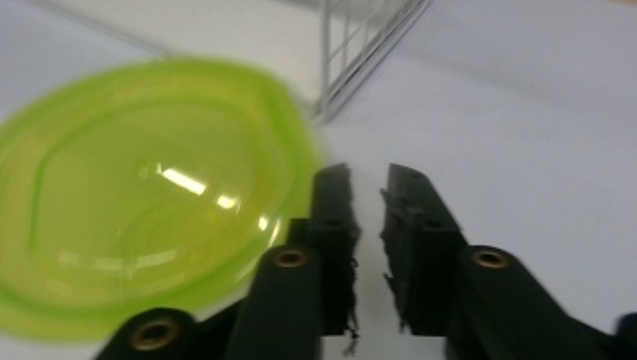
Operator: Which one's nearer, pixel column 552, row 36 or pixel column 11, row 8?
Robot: Pixel column 552, row 36
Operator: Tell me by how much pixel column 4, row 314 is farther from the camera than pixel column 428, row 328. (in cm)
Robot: 6.5 centimeters
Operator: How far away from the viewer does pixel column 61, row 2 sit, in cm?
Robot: 27.9 centimeters
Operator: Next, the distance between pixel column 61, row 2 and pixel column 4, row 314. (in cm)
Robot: 23.1 centimeters
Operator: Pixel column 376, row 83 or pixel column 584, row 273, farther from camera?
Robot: Pixel column 376, row 83
